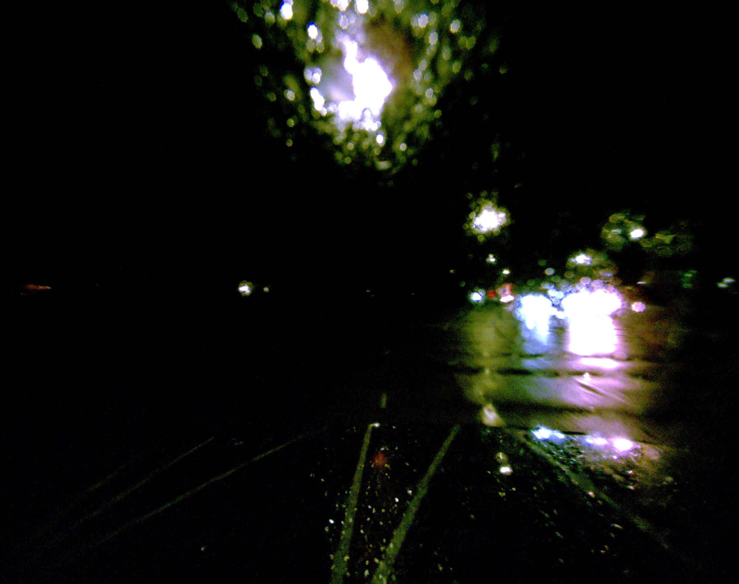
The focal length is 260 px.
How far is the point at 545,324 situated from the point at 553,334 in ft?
10.9

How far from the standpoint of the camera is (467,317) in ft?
56.9

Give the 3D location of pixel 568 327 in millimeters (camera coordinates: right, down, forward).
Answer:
(8937, 1470, 11763)

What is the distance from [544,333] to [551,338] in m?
0.94

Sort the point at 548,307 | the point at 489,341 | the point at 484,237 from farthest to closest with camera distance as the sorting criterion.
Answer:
the point at 484,237, the point at 548,307, the point at 489,341

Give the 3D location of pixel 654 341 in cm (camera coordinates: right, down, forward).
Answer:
(909, 150, 832)

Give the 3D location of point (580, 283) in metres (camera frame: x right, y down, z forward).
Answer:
(54.64, -3.10, 67.81)

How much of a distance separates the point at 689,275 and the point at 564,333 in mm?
57729

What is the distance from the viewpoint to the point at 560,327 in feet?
38.1

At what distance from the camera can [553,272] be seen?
43.8 m

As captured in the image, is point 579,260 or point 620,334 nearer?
point 620,334

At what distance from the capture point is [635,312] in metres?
19.4

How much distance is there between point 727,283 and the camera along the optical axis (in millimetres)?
41108

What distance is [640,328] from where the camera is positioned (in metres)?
11.1

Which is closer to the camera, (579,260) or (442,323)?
(442,323)

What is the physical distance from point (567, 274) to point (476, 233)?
166 ft

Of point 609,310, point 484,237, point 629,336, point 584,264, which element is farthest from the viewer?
point 584,264

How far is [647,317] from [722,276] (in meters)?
46.1

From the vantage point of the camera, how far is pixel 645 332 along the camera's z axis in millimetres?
10258

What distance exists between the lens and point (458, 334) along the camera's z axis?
34.0 ft

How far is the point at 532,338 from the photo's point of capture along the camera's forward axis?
899 cm

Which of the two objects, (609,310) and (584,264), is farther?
(584,264)

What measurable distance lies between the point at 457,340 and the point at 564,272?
78260 mm
